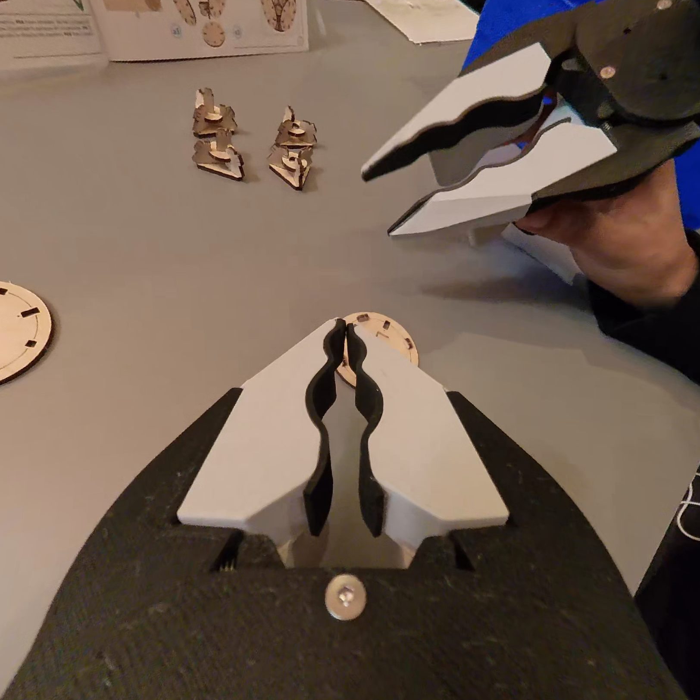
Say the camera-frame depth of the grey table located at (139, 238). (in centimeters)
19.2 centimeters.
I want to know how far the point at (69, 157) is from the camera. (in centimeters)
20.5 centimeters.
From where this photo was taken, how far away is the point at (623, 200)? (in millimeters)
191 millimeters.
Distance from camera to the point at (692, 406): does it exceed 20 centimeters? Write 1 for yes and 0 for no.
1
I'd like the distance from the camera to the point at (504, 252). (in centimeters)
28.0 centimeters.
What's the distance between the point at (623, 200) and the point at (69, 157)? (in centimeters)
31.2 centimeters.
